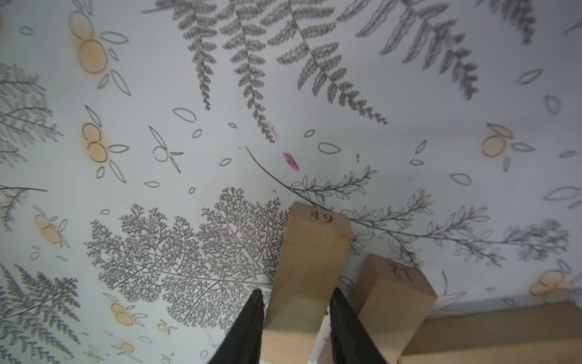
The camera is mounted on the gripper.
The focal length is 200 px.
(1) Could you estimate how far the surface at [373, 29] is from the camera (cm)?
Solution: 6.8 cm.
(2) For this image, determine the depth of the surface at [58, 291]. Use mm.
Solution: 124 mm.
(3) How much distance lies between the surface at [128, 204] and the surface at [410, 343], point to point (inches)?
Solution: 5.7 in.
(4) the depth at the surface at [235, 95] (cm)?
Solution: 7.9 cm.
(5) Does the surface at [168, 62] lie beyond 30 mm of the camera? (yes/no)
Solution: Yes.
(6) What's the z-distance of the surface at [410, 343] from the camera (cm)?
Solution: 9.2 cm.
